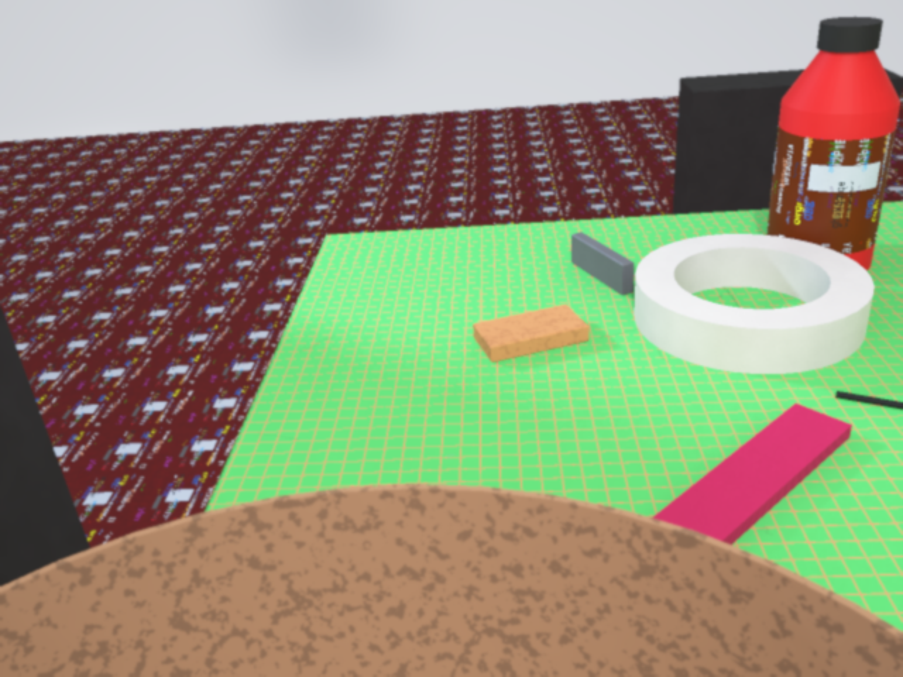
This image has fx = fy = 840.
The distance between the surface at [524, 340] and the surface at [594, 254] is 99mm.
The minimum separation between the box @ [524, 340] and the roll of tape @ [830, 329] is 28mm.
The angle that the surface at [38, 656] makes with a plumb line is 5 deg.
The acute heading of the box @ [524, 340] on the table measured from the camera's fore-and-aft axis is 75 deg.
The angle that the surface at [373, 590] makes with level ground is 84 deg.
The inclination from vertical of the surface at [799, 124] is 0 deg.
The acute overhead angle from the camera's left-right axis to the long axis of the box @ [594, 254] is 66 deg.
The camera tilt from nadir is 62 deg.
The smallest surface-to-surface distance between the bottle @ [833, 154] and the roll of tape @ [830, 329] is 5mm.
